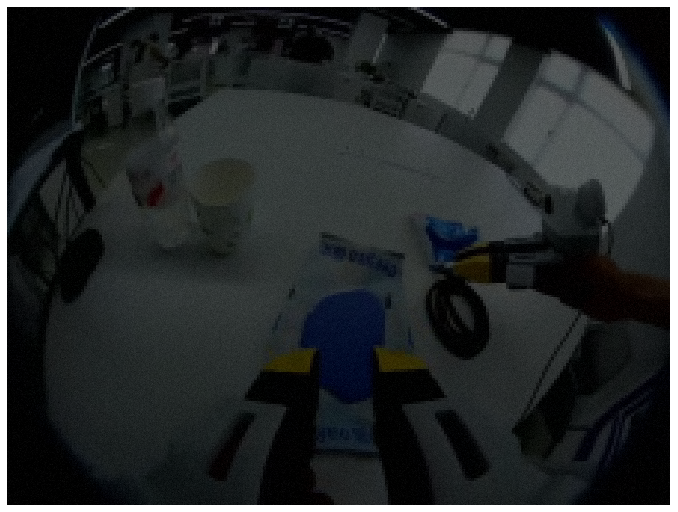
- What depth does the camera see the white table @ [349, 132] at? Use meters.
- 0.541 metres.
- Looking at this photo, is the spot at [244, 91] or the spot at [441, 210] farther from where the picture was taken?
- The spot at [244, 91].
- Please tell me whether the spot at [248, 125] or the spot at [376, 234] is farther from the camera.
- The spot at [248, 125].
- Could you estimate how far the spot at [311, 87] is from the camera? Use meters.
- 0.786 metres.
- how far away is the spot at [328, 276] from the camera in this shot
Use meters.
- 0.219 metres.
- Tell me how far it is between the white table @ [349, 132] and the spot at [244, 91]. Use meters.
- 0.555 metres.
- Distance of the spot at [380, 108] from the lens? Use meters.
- 2.667 metres.
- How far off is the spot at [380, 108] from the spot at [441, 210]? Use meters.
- 3.065 metres.
